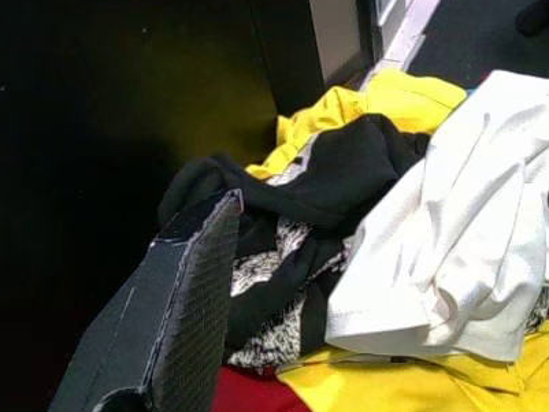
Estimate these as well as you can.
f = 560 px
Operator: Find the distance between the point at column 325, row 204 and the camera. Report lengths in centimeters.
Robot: ~29.0 centimeters
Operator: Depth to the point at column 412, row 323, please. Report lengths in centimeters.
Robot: ~25.4 centimeters
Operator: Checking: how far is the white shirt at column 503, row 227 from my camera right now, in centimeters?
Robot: ~26.2 centimeters
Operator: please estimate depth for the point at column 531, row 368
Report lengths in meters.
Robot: ~0.301 meters
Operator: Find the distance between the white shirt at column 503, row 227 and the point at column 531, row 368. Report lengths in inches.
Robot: ~3.8 inches
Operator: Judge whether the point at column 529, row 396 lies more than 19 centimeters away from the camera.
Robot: yes
